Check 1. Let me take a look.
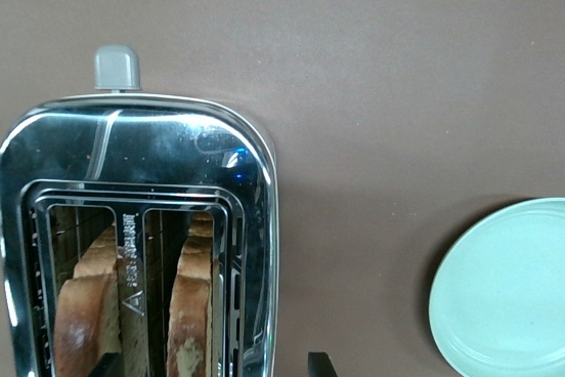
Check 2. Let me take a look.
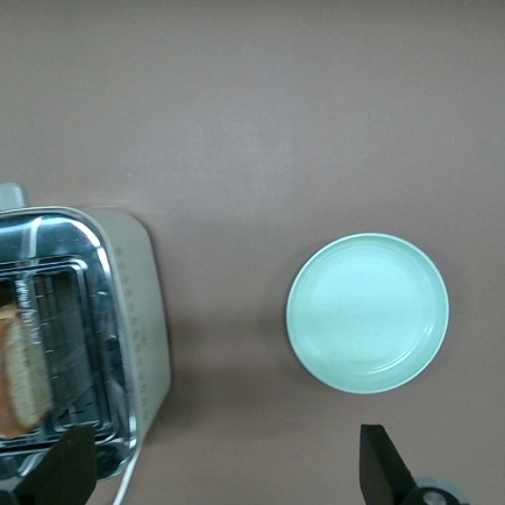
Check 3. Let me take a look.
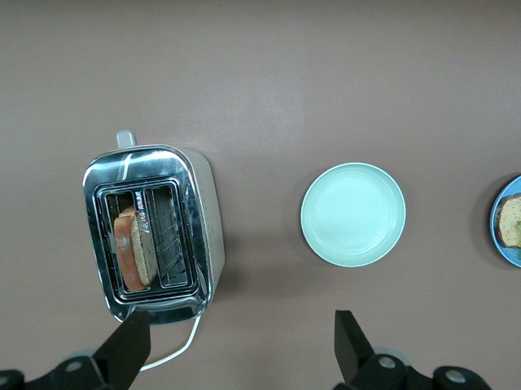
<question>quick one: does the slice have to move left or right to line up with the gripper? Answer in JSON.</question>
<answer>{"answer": "right"}</answer>
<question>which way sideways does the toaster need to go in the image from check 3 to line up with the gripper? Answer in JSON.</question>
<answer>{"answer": "right"}</answer>
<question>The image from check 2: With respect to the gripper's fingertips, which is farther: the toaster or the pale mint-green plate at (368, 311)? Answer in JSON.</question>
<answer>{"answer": "pale mint-green plate"}</answer>
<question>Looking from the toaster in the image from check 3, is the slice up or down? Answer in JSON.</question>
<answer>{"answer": "down"}</answer>
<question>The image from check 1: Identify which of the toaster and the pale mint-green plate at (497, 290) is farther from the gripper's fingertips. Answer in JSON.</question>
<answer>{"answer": "pale mint-green plate"}</answer>
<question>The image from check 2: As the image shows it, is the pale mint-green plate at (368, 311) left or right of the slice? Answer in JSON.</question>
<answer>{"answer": "right"}</answer>
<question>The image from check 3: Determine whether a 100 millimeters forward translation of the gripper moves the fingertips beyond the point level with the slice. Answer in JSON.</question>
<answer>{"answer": false}</answer>
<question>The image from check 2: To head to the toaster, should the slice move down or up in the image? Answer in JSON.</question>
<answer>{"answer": "up"}</answer>
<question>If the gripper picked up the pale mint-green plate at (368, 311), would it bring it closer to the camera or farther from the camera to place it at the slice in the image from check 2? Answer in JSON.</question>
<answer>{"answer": "closer"}</answer>
